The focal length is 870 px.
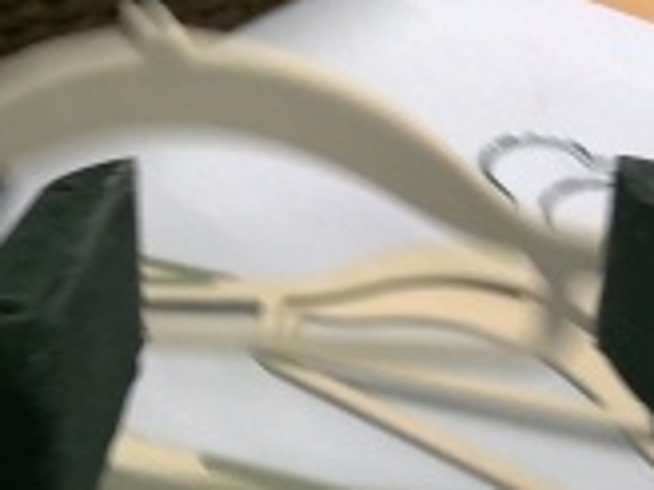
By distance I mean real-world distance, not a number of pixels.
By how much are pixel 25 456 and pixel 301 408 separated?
0.728ft

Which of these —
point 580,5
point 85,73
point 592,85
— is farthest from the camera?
point 580,5

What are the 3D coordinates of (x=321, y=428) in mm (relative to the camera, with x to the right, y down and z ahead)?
(-2, 59, 291)

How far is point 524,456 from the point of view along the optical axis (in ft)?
0.917

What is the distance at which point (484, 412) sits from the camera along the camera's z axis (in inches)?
11.47

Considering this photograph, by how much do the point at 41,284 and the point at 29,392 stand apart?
10 mm

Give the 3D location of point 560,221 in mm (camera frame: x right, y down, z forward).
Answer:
(94, -10, 353)

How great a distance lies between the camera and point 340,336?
0.318 metres

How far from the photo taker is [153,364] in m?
0.314

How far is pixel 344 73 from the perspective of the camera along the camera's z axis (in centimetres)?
44.4

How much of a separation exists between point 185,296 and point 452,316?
10.0 centimetres

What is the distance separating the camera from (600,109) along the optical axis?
0.407m

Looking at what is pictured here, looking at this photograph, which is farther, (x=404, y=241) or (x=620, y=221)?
(x=404, y=241)

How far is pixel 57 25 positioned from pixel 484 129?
0.207 m

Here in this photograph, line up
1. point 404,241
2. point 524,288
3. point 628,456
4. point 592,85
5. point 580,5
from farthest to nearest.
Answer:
1. point 580,5
2. point 592,85
3. point 404,241
4. point 524,288
5. point 628,456

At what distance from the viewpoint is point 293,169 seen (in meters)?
0.389

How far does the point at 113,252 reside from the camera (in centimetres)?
9.6

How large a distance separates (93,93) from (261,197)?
20.5cm

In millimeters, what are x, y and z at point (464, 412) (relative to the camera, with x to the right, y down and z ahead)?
(45, 54, 292)

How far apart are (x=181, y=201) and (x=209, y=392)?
4.13 inches

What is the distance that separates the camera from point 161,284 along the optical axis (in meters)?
0.339

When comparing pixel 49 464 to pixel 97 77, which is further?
pixel 97 77
